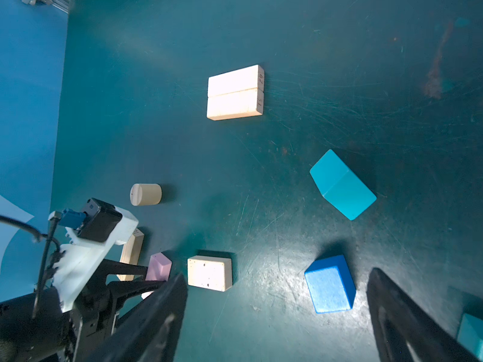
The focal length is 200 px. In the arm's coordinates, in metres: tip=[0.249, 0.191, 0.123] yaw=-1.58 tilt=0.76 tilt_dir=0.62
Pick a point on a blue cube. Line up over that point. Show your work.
Blue cube: pixel (329, 284)
Going straight down, the gripper lands at: (326, 237)
Offset right in the picture ≈ 0.008 m
Offset up in the picture ≈ -0.027 m
Picture right, in the arm's axes = (cos(yaw), sin(yaw)) = (cos(-1.58), sin(-1.58)) = (-0.009, -1.000)
Picture up, in the arm's axes = (-sin(yaw), cos(yaw)) = (1.000, -0.009)
Move = offset right · picture right + offset up · picture up = 0.008 · (-0.009, -1.000) + (-0.027) · (1.000, -0.009) = (-0.027, -0.008) m
Goal = tip + move = (0.249, 0.191) + (-0.027, -0.008) = (0.222, 0.183) m
Length of the move = √((-0.027)² + (-0.008)²) = 0.028 m
Lined up already (within 0.02 m)? 0.028 ≥ 0.02, so no
